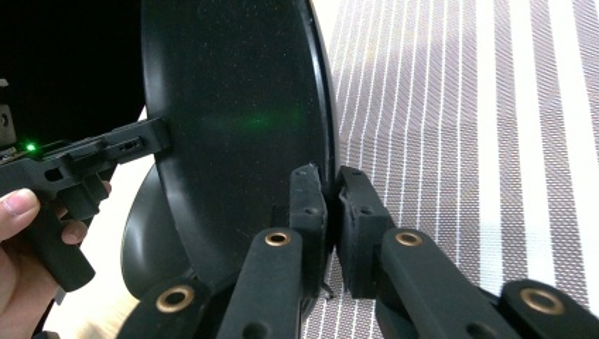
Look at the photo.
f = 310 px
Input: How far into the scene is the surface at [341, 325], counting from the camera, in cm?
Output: 21.3cm
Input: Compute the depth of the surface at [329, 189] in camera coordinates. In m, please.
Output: 0.091m
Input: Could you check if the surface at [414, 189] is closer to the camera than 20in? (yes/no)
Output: yes
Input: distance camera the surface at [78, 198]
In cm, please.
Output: 21.3cm
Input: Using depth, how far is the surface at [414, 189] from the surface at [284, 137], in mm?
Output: 124mm
